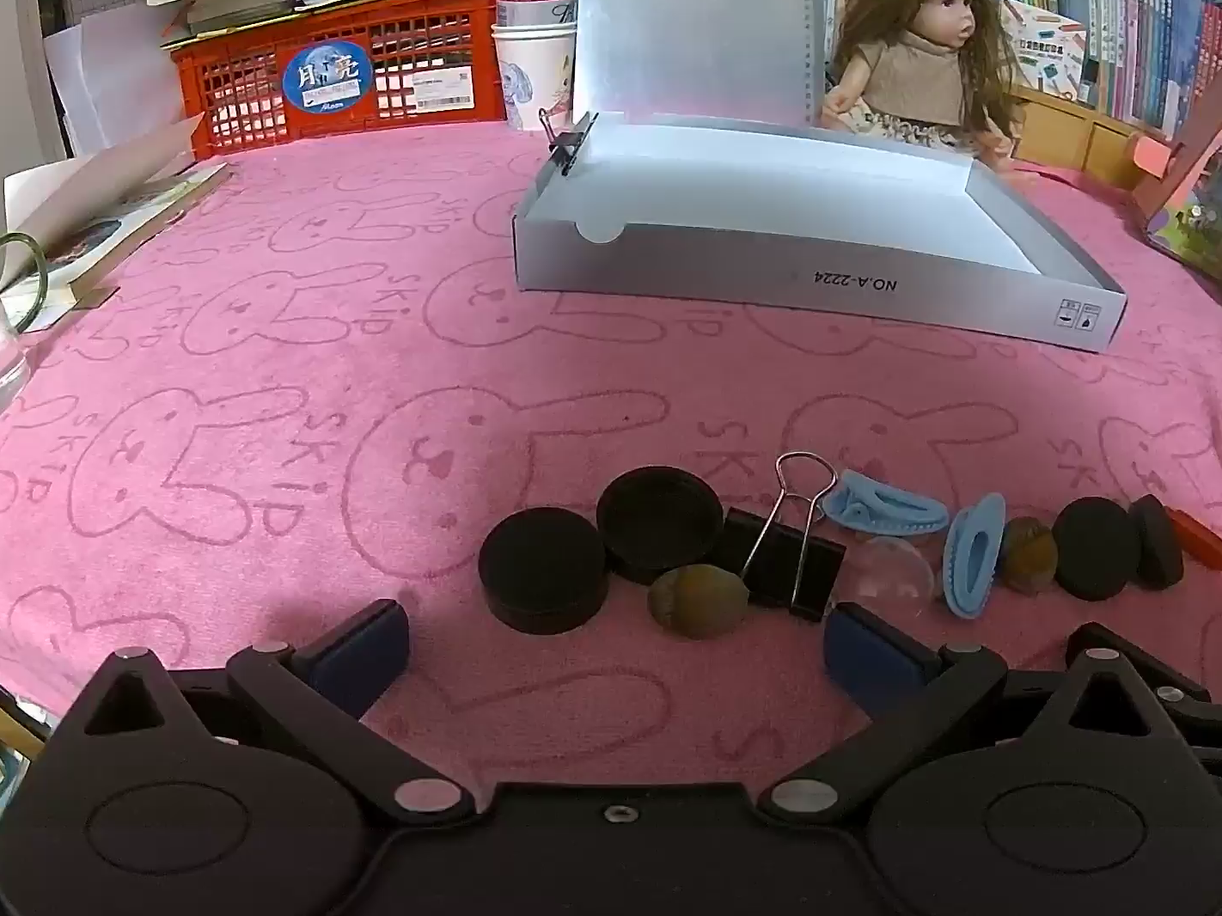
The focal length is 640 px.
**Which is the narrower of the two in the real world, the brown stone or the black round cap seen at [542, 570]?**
brown stone

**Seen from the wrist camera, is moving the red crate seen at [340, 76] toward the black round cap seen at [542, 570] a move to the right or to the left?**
right

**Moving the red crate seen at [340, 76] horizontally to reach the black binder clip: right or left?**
right

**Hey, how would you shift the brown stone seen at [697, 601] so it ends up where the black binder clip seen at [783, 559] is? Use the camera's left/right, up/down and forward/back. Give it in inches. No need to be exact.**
right 1; up 0; forward 0

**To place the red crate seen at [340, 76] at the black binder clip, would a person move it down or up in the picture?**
down

